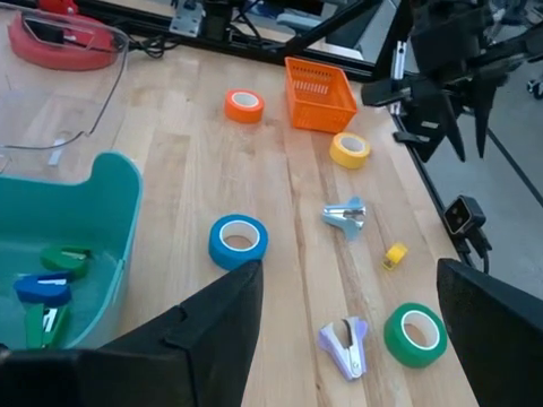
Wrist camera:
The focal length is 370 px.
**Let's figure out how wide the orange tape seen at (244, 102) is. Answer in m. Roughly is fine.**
The orange tape seen at (244, 102): about 0.06m.

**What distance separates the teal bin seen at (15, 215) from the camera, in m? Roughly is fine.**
Approximately 0.32m.

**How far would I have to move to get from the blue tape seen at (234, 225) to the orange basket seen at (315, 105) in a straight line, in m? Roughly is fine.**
Roughly 0.26m in a straight line.

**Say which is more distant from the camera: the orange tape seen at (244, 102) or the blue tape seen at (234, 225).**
The orange tape, it's more distant.

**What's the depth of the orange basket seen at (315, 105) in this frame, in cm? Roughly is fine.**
Depth: 57cm.

